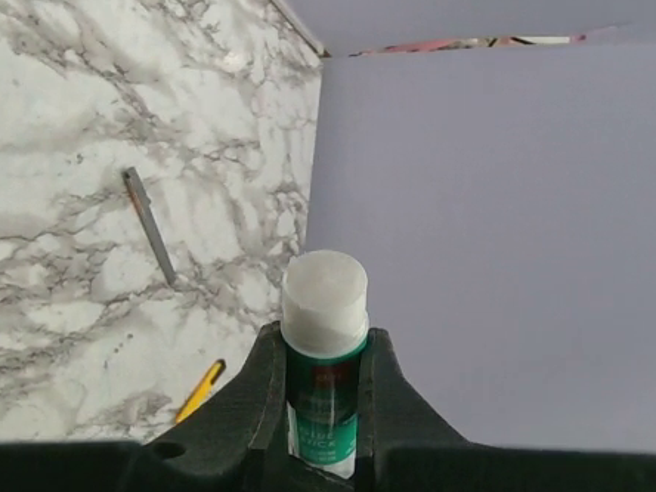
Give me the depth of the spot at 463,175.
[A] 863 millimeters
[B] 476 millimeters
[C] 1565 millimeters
[A] 863 millimeters
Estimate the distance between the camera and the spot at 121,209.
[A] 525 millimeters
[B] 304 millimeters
[A] 525 millimeters
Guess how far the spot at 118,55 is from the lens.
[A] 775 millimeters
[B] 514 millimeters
[B] 514 millimeters
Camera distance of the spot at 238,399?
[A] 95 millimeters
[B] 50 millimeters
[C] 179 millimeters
[A] 95 millimeters
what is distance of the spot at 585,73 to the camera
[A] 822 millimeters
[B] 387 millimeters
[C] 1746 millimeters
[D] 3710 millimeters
[A] 822 millimeters
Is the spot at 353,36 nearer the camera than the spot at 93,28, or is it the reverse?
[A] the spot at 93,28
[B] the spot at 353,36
[A] the spot at 93,28
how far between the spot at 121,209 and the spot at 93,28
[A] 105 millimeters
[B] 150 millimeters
[B] 150 millimeters
